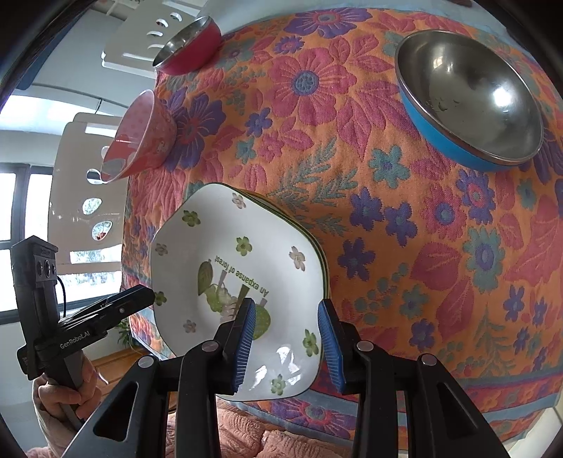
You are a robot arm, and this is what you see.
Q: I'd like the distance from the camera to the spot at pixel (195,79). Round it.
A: 0.24 m
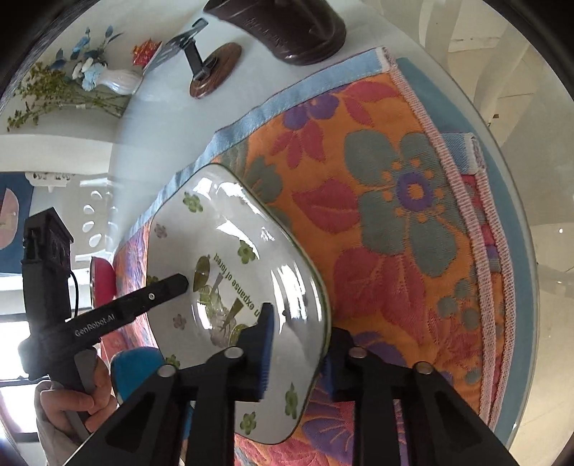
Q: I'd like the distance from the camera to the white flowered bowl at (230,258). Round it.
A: 0.16 m
